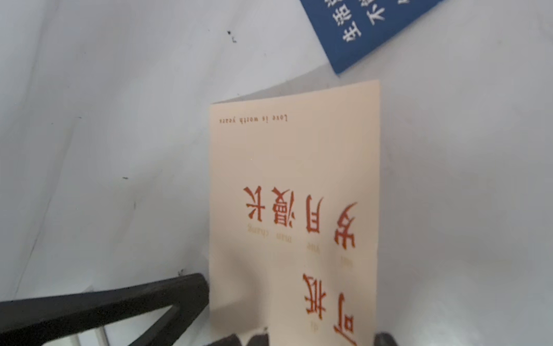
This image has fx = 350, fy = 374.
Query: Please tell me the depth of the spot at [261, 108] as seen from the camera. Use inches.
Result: 5 inches
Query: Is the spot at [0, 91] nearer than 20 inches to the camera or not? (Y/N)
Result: Y
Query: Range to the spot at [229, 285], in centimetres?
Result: 15 centimetres
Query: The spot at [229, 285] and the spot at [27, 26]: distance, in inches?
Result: 8 inches
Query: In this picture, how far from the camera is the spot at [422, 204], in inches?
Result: 4 inches
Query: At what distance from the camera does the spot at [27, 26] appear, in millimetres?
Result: 229 millimetres
